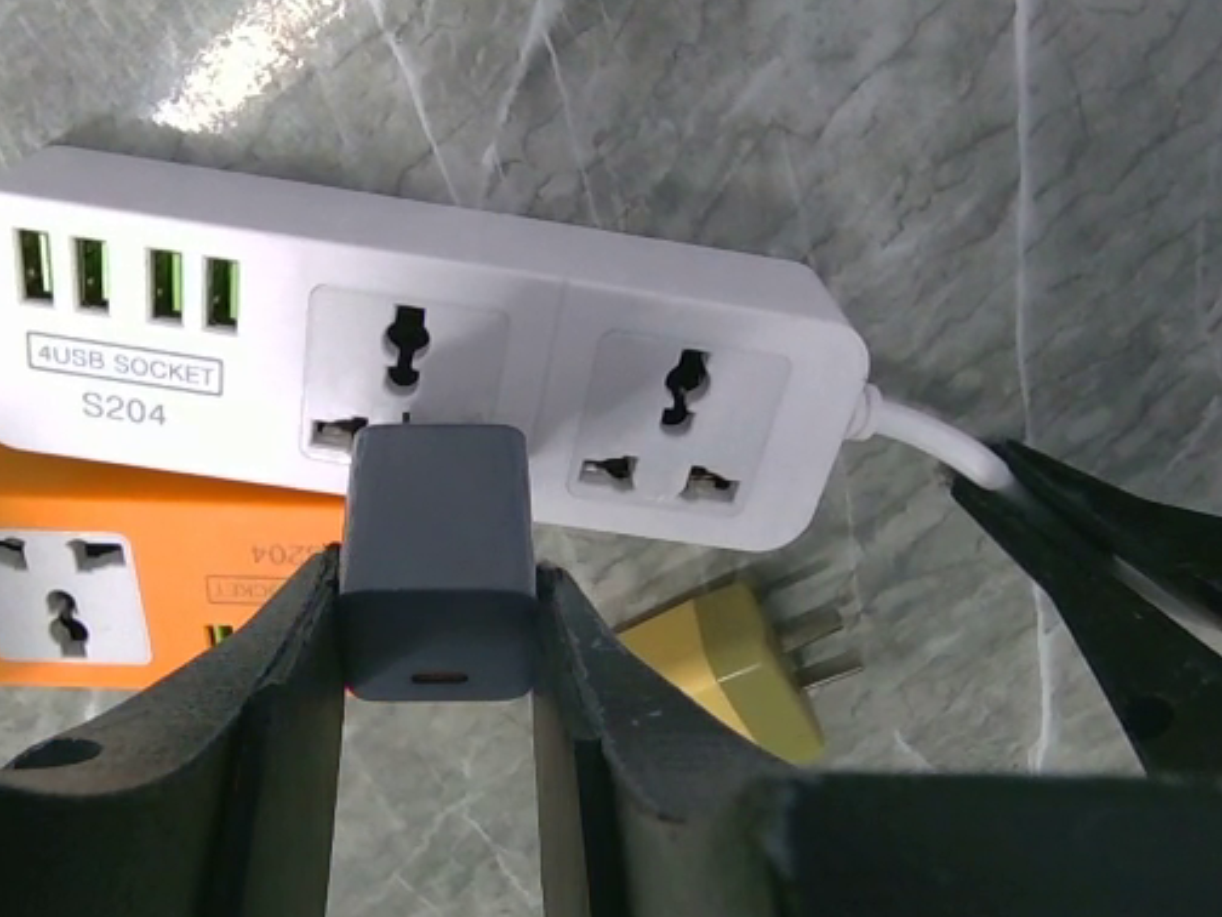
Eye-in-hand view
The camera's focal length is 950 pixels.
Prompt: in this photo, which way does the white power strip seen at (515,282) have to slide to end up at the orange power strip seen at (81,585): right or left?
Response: left

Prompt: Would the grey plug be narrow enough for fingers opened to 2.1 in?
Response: yes

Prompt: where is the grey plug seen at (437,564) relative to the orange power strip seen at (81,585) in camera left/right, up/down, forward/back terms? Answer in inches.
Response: 2.9 to the right, then 0.4 up, then 2.3 back

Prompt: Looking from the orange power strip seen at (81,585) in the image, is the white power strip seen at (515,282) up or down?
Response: up

